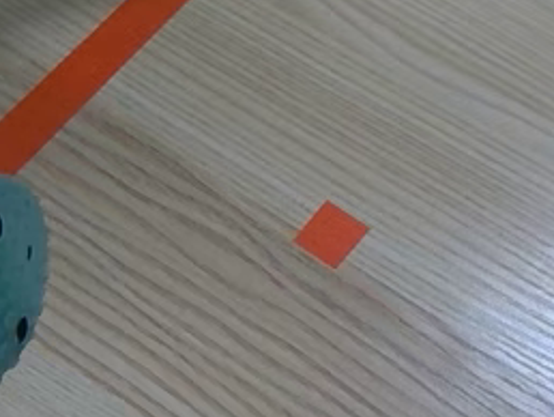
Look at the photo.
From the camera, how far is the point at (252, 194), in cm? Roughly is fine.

32 cm

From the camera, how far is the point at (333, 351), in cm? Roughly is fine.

29 cm

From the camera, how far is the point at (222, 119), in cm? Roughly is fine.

33 cm

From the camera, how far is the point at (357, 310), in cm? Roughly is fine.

30 cm

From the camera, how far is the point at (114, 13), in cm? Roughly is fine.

35 cm

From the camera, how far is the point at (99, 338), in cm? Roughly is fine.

30 cm

